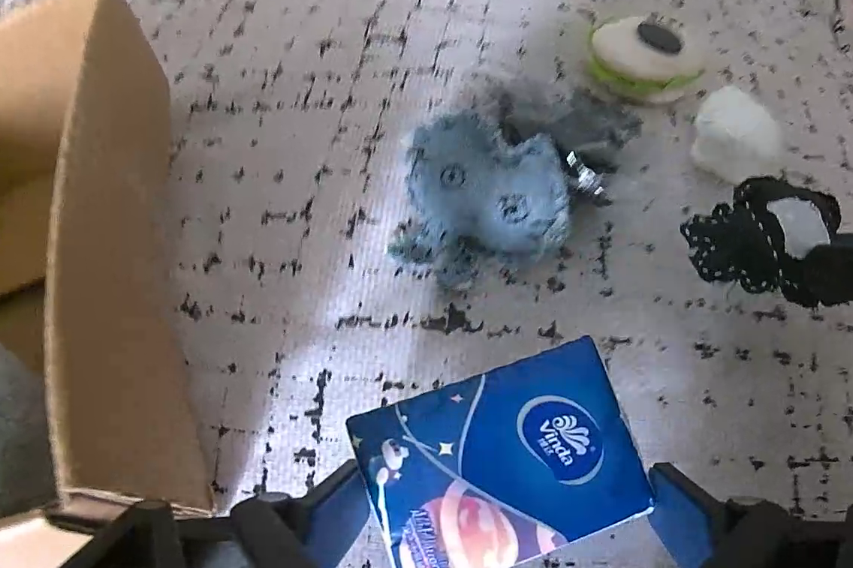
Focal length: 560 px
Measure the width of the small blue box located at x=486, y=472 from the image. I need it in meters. 0.048 meters
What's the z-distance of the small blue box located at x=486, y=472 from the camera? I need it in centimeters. 13.5 centimeters
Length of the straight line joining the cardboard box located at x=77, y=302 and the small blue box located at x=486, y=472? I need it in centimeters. 10.8 centimeters
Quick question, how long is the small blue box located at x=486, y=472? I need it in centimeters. 6.7 centimeters
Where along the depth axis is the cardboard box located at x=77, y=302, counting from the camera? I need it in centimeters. 10.1 centimeters
